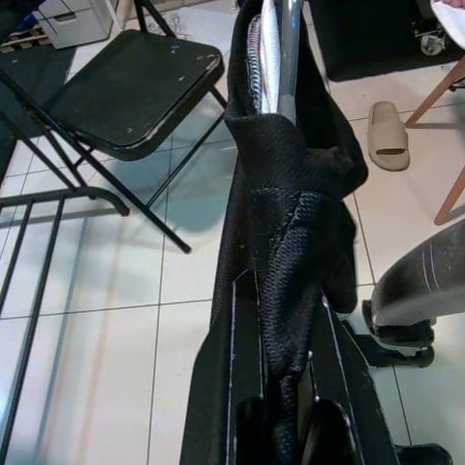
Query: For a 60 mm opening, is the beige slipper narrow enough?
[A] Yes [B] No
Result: [B]
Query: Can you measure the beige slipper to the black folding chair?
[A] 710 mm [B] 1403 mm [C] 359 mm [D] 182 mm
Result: [A]
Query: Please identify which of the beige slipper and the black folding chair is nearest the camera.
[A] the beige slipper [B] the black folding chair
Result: [B]
